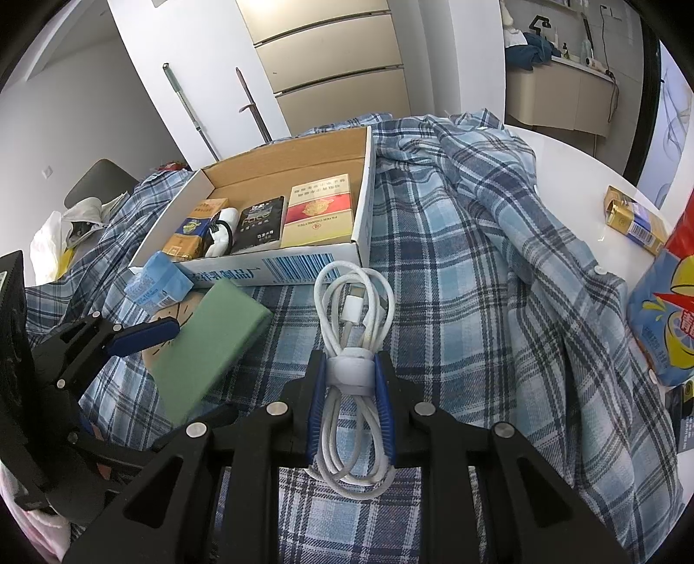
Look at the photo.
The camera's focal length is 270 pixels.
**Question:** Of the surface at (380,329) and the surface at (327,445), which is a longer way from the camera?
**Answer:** surface at (380,329)

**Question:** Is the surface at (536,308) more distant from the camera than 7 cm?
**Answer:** yes

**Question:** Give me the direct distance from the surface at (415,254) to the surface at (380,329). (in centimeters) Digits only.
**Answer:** 7.8

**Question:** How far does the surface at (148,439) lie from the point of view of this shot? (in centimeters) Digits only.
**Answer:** 14.3

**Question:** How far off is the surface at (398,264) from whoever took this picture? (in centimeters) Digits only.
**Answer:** 18.6

